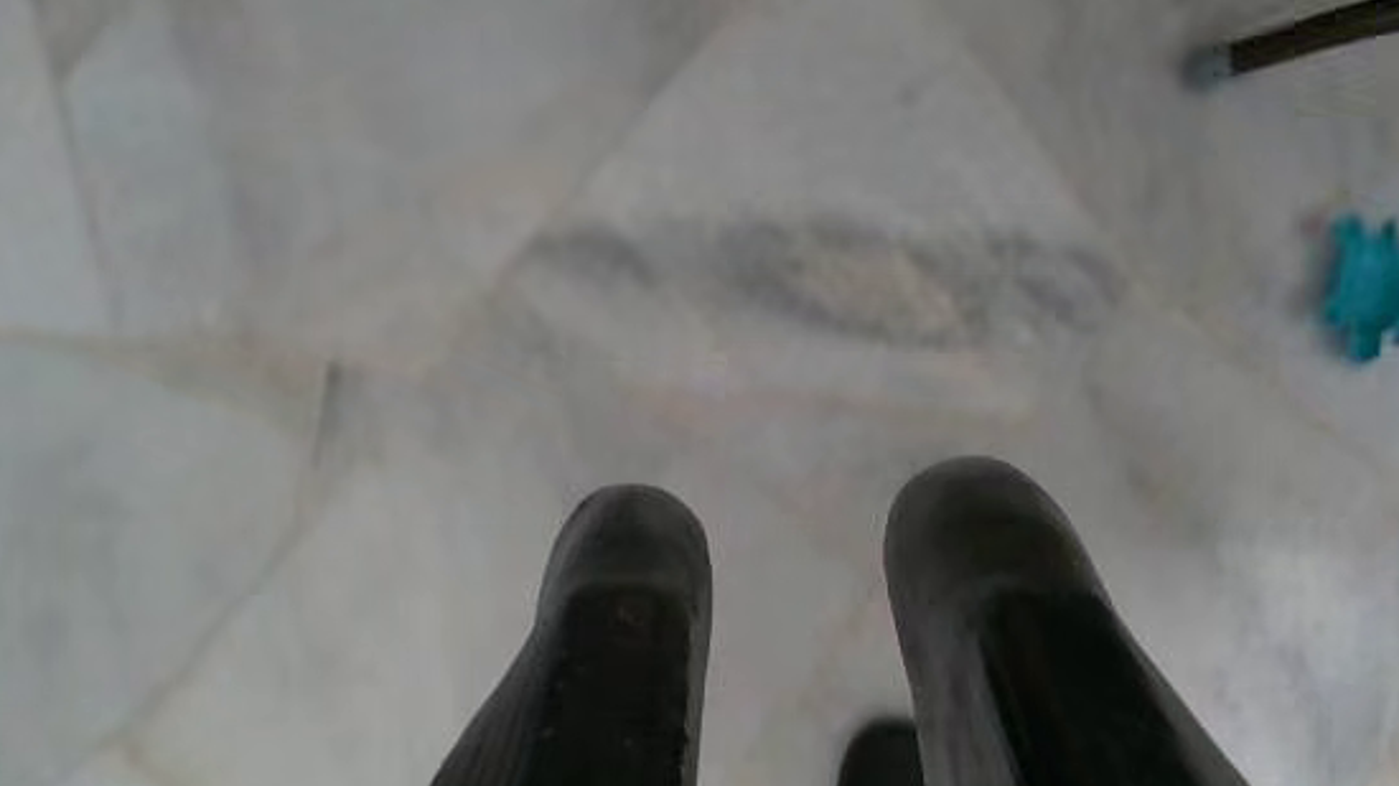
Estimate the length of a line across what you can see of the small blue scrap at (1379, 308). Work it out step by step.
Actual size ≈ 8.8 cm
Opposite edges: (1373, 359), (1391, 223)
Size in the image = sqrt((1391 - 1373)^2 + (359 - 223)^2) = 137 px
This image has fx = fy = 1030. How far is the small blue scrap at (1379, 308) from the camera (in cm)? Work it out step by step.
Distance from the camera = focal length * actual size / size in the image = 1030 * 8.8 / 137 = 66.2 cm
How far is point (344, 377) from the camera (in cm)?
66.6
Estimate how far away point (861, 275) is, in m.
0.662
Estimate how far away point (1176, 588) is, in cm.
64.3
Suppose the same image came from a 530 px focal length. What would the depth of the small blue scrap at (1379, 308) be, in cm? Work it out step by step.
Distance from the camera = focal length * actual size / size in the image = 530 * 8.8 / 137 = 34.0 cm
